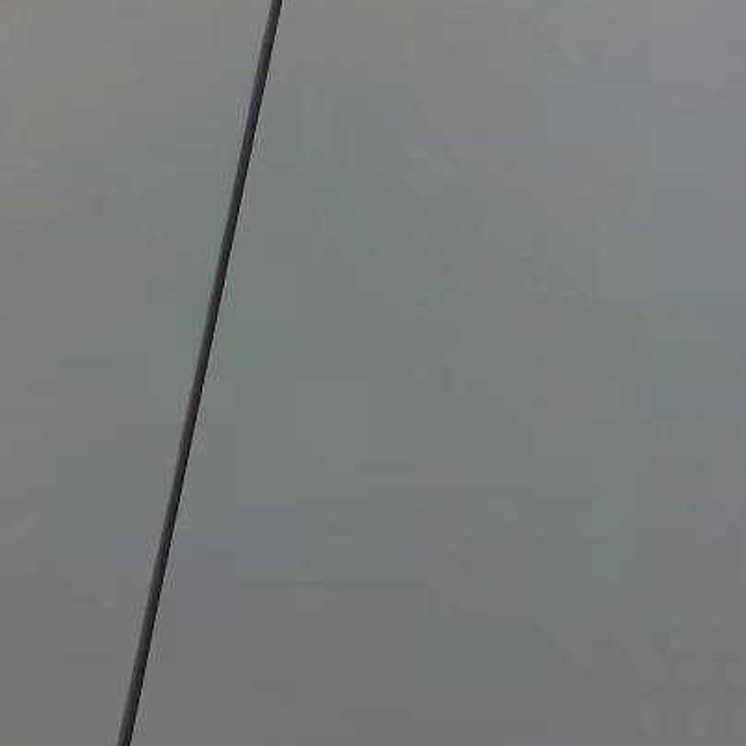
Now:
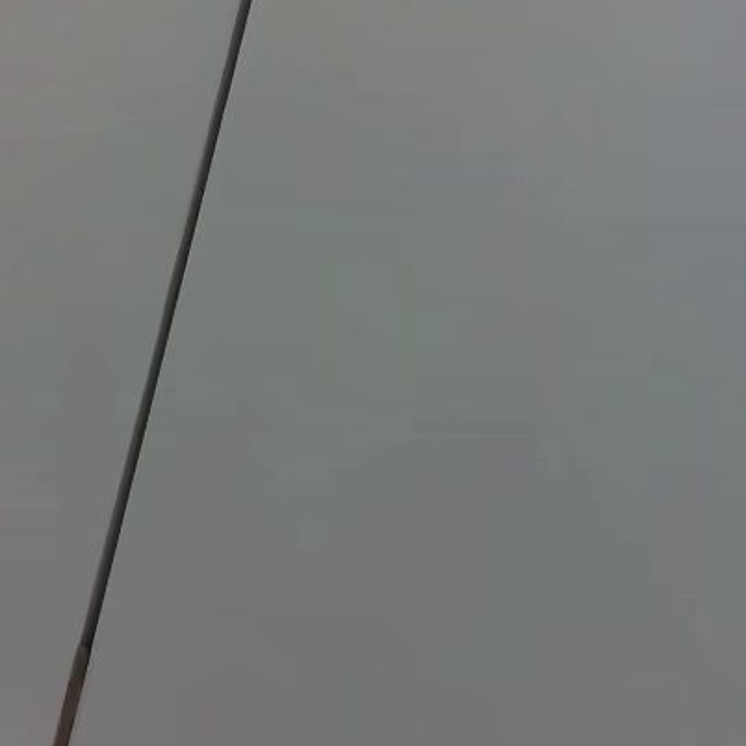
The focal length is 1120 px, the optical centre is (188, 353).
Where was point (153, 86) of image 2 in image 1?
[161, 225]
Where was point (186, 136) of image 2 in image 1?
[195, 272]
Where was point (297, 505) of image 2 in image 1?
[320, 636]
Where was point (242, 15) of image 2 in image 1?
[244, 156]
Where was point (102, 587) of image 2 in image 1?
[128, 726]
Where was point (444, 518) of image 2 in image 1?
[467, 646]
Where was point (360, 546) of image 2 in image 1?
[385, 677]
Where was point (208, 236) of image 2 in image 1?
[220, 369]
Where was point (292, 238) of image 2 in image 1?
[302, 369]
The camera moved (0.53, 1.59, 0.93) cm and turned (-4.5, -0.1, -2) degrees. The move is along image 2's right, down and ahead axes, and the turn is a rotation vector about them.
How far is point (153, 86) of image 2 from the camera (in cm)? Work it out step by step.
Match in image 1: (161, 225)
Lens distortion: small
With the camera's turn undone = (161, 225) rotated by (4.5, 0.1, 2) degrees = (169, 134)
Parallax in y = 134 - 86 = 48 px
Pixels from centre = 134 - 353 = -219 px
Depth = (focal length × move down - pixels from centre × move ahead) / parallax = (1120 × 1.59 - (-219) × 0.93) / 48 = (1780.8 - (-203.67)) / 48 = 1984.47 / 48 = 41.3 cm
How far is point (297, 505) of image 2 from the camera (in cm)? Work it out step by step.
Match in image 1: (320, 636)
Lens distortion: small
With the camera's turn undone = (320, 636) rotated by (4.5, 0.1, 2) degrees = (311, 548)
Parallax in y = 548 - 505 = 43 px
Pixels from centre = 548 - 353 = 195 px
Depth = (focal length × move down - pixels from centre × move ahead) / parallax = (1120 × 1.59 - 195 × 0.93) / 43 = (1780.8 - 181.35) / 43 = 1599.45 / 43 = 37.2 cm
